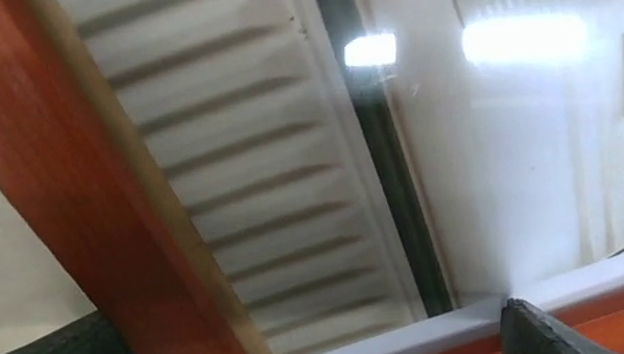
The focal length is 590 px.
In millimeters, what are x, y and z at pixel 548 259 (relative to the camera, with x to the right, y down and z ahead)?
(60, 21, 145)

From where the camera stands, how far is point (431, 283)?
14.6cm

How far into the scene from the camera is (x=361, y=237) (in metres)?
0.138

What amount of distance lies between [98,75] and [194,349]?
0.067 meters

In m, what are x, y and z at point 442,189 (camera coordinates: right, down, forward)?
(0.030, 0.003, 0.133)

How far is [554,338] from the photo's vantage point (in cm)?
10.7

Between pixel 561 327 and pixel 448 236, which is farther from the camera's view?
pixel 448 236

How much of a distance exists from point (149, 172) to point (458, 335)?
8.9cm

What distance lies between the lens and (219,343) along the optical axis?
0.142 meters

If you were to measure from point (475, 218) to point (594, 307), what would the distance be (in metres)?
0.046

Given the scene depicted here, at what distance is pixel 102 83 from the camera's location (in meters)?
0.116

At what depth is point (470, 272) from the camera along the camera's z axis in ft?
0.476

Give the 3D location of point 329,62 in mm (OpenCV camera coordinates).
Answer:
(4, -22, 118)

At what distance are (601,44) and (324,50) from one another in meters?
0.057

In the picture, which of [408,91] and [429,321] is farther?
[429,321]

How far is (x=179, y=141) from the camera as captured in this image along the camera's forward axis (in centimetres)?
12.3

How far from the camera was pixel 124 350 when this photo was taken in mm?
132

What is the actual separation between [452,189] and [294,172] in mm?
36

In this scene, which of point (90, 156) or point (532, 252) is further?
point (532, 252)

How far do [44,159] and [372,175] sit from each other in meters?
0.066

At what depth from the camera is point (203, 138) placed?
0.403ft
